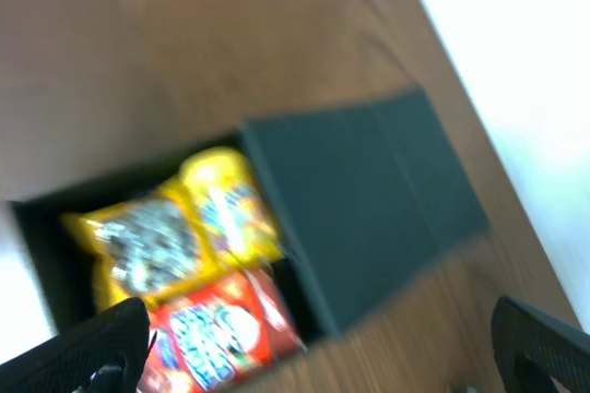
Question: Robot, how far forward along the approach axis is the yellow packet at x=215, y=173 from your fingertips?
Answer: 8.2 in.

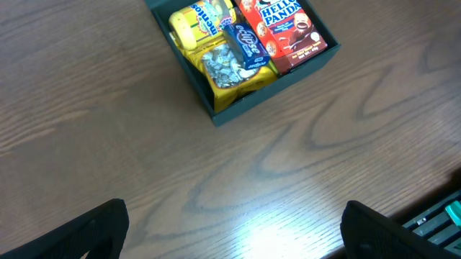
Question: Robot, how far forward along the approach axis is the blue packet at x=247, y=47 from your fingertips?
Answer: 11.0 in.

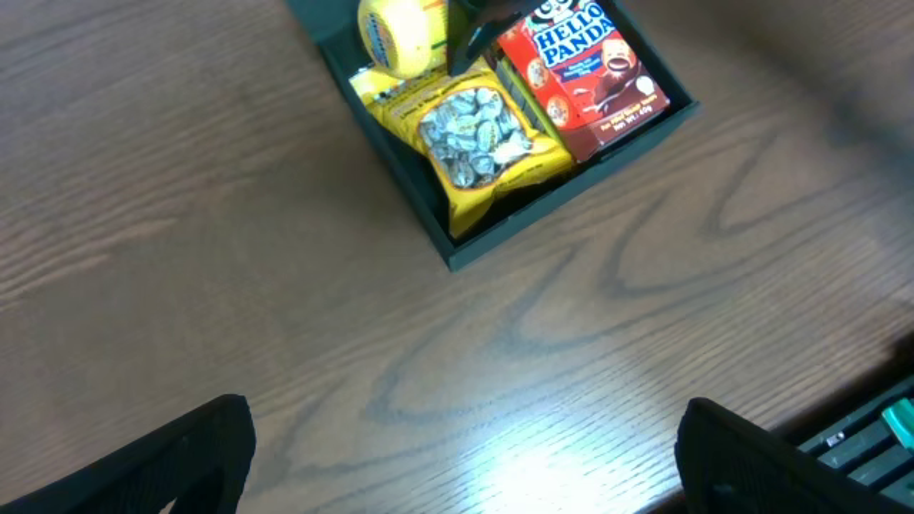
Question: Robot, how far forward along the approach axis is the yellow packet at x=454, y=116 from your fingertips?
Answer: 11.5 in.

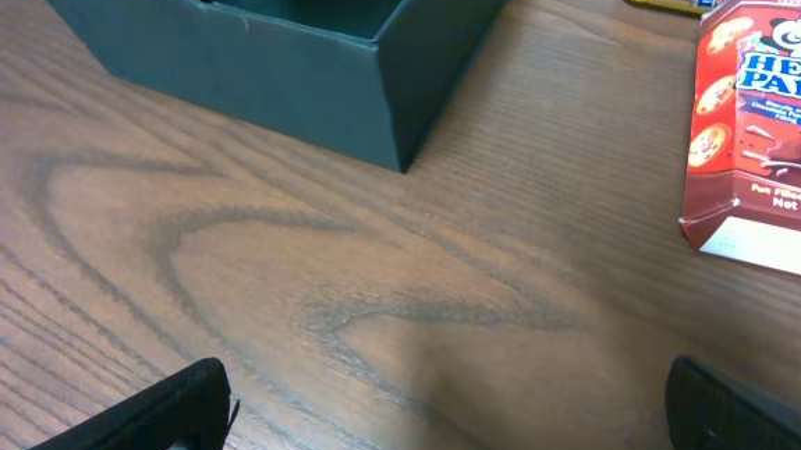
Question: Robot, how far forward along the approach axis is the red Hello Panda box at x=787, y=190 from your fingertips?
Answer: 3.6 in.

